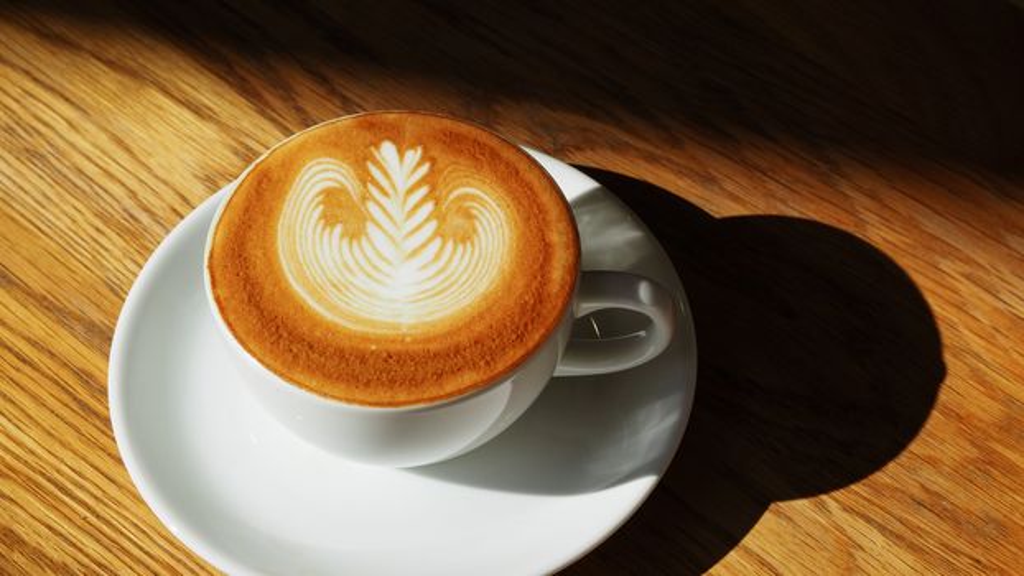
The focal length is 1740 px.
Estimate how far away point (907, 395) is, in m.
0.513
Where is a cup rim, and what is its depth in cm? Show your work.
Location: (358, 405)
Edges: (203, 277), (578, 287)
Size in pixels = sqrt((578 - 203)**2 + (287 - 277)**2) = 375 px
Actual size ~ 9.5 cm
Depth = focal length * actual size / size in pixels = 1740 * 9.5 / 375 = 44.1 cm
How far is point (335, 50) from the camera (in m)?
0.583
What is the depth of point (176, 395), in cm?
48.5
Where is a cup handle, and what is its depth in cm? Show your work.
Location: (626, 344)
Edges: (560, 376), (657, 283)
Size in pixels = sqrt((657 - 560)**2 + (376 - 283)**2) = 134 px
Actual size ~ 3.6 cm
Depth = focal length * actual size / size in pixels = 1740 * 3.6 / 134 = 46.7 cm
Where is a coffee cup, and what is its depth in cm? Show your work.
Location: (409, 287)
Edges: (208, 257), (672, 326)
Size in pixels = sqrt((672 - 208)**2 + (326 - 257)**2) = 469 px
Actual size ~ 12.3 cm
Depth = focal length * actual size / size in pixels = 1740 * 12.3 / 469 = 45.6 cm
